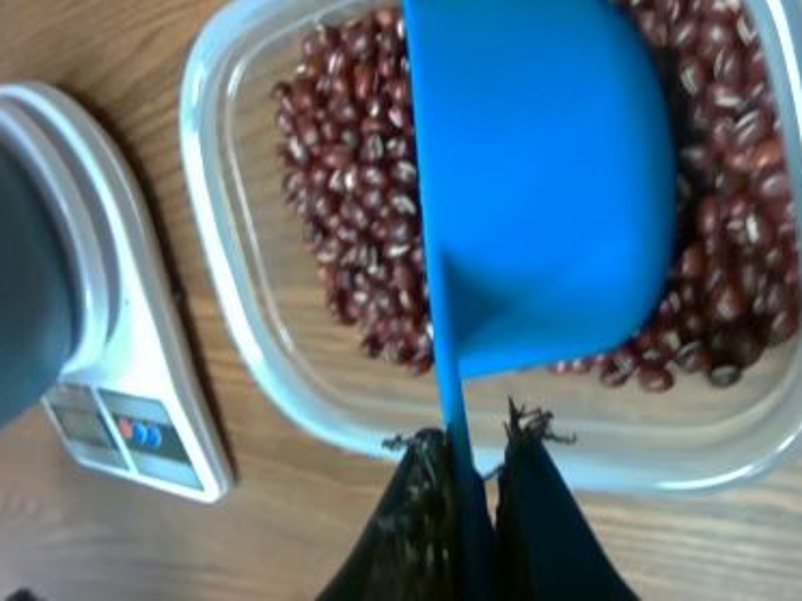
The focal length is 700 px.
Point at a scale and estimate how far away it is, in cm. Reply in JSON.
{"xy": [123, 399], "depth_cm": 35.7}
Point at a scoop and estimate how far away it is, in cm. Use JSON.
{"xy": [540, 113], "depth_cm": 12.1}
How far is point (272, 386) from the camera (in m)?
0.19
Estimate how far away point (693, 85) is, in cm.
13.5
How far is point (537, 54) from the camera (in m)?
0.12
